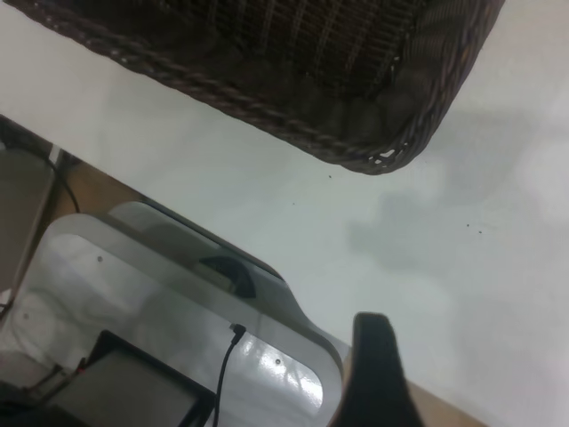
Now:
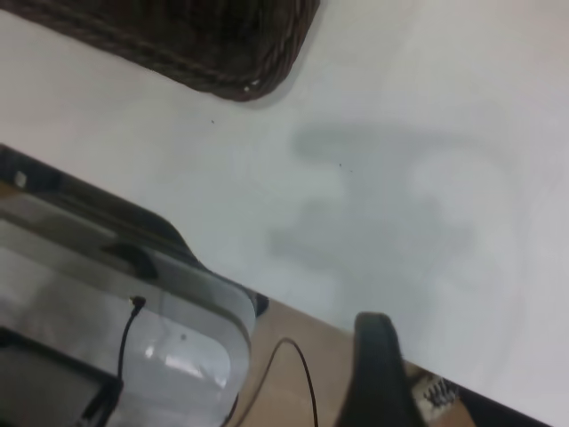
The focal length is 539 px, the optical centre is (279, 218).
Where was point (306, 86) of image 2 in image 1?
[436, 143]
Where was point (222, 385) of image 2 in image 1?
[313, 415]
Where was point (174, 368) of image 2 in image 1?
[268, 391]
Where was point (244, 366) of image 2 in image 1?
[336, 397]
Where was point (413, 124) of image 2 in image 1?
[557, 191]
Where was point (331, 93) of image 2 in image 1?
[463, 152]
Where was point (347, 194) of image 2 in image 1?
[473, 261]
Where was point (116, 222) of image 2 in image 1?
hidden
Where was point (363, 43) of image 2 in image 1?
[505, 99]
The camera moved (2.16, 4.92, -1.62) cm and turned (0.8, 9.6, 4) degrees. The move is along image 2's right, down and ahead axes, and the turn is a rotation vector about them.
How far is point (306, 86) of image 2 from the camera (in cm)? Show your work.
Match in image 1: (436, 143)
Lens distortion: small
Corrected for the turn = (436, 143) rotated by (-0.8, -9.6, -4) degrees = (337, 146)
Parallax in y = 146 - 86 = 60 px
Pixels from centre = 146 - 218 = -72 px
Depth = (focal length * move down - pixels from centre * move ahead) / parallax = (539 * 4.92 - (-72) * (-1.62)) / 60 = (2651.88 - 116.64) / 60 = 2535.24 / 60 = 42.3 cm
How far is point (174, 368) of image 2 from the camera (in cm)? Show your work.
Match in image 1: (268, 391)
Lens distortion: small
Corrected for the turn = (268, 391) rotated by (-0.8, -9.6, -4) degrees = (189, 406)
Parallax in y = 406 - 368 = 38 px
Pixels from centre = 406 - 218 = 188 px
Depth = (focal length * move down - pixels from centre * move ahead) / parallax = (539 * 4.92 - 188 * (-1.62)) / 38 = (2651.88 - (-304.56)) / 38 = 2956.44 / 38 = 77.8 cm
